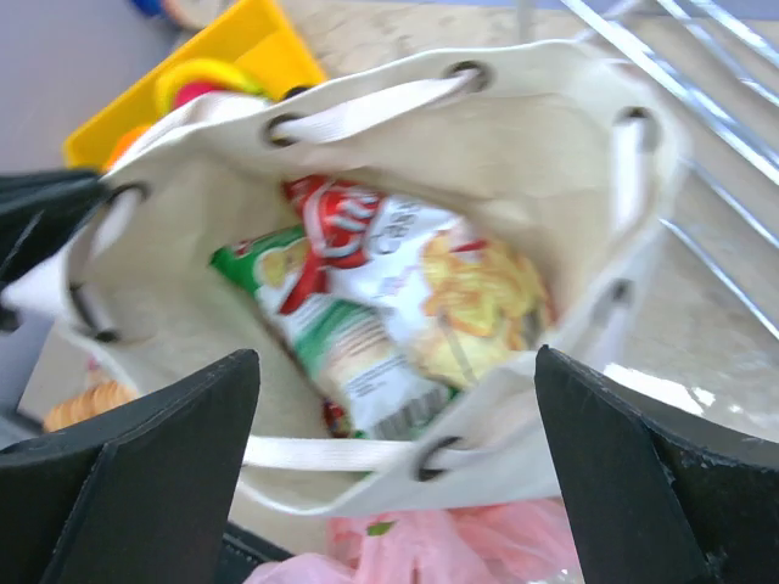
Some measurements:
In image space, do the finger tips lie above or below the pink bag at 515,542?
above

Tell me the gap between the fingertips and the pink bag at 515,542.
32.7 cm

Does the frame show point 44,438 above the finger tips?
no

